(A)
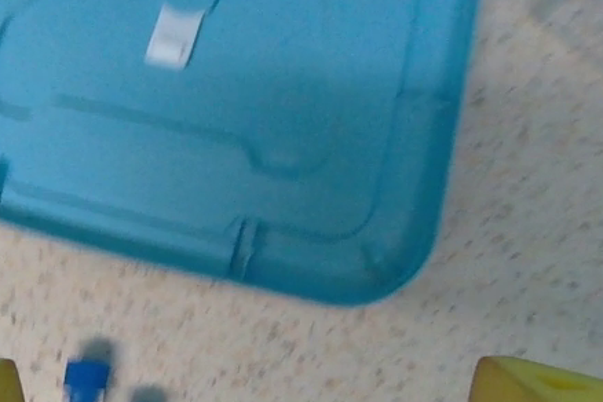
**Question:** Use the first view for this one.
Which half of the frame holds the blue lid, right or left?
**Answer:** left

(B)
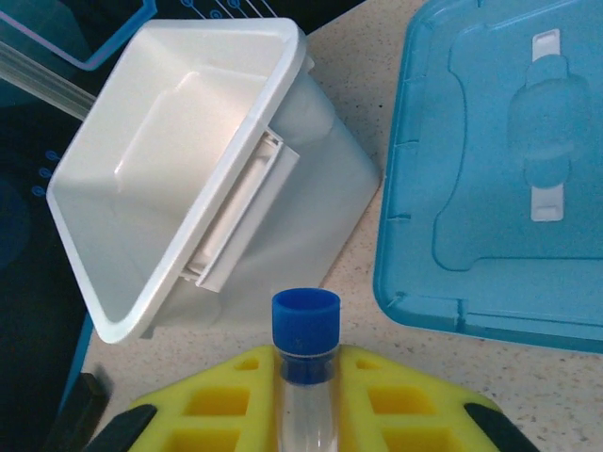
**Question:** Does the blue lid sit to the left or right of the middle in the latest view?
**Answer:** right

